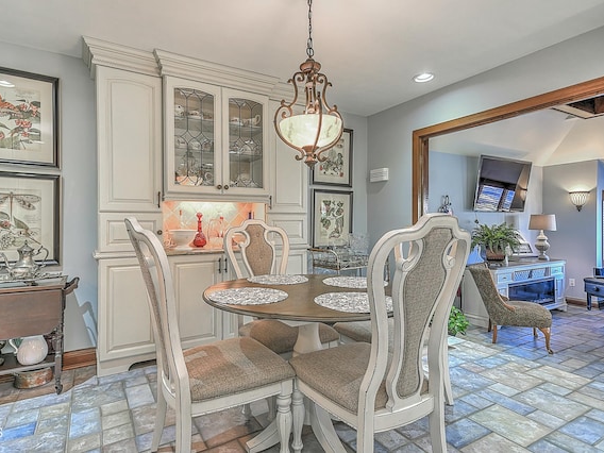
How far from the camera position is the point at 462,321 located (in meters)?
3.57

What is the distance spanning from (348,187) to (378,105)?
99 cm

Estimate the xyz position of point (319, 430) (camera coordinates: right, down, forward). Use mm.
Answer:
(83, 985, 1705)

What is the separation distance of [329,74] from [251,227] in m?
1.63

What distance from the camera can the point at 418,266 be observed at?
1251 mm

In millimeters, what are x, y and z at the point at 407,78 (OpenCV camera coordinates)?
(966, -1359, 3264)

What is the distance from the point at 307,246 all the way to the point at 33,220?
7.80ft

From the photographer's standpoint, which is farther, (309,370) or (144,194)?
(144,194)

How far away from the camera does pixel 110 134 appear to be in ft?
8.47

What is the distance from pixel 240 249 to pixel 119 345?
120 centimetres

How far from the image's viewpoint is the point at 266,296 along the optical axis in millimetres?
1783

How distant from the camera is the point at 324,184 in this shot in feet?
13.5

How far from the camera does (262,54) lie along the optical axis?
2794mm

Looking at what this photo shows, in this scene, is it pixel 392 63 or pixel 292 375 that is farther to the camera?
pixel 392 63

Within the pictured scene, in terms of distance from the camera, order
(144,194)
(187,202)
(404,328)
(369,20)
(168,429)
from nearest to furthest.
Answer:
(404,328) < (168,429) < (369,20) < (144,194) < (187,202)

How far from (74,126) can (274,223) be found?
6.11ft

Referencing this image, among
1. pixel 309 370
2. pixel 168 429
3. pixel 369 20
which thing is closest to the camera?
pixel 309 370

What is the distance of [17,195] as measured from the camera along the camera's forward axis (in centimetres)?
252

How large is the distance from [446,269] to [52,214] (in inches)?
110

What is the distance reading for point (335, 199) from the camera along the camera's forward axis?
13.8 feet

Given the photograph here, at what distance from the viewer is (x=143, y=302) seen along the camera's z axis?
271 centimetres

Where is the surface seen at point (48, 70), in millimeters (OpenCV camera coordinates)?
(-1965, -1206, 2646)

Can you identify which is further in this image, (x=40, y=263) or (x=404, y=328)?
(x=40, y=263)
